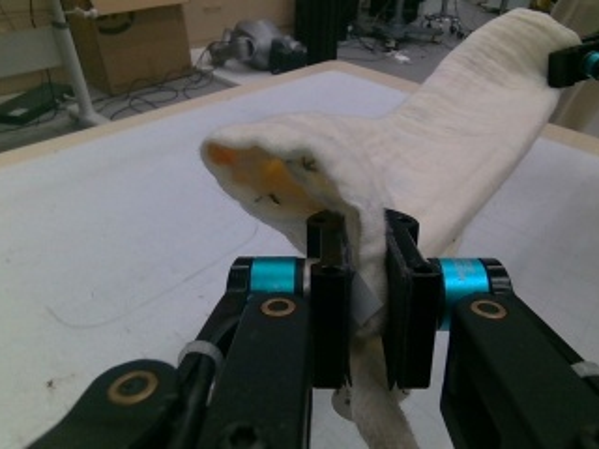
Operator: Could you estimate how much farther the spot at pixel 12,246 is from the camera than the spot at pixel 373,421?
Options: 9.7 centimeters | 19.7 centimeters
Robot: 19.7 centimeters
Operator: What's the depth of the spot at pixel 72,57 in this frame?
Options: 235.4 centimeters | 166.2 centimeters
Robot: 166.2 centimeters
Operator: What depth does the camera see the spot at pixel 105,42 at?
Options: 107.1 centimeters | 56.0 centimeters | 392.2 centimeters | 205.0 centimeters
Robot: 205.0 centimeters
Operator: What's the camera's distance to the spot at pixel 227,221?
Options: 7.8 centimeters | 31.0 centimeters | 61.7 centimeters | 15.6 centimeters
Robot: 31.0 centimeters
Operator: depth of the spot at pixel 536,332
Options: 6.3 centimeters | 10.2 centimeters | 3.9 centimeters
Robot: 6.3 centimeters
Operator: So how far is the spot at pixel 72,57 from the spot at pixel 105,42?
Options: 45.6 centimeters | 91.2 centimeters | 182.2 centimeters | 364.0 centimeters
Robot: 45.6 centimeters
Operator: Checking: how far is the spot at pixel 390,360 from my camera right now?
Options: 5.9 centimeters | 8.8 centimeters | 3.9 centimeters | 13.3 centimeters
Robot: 8.8 centimeters
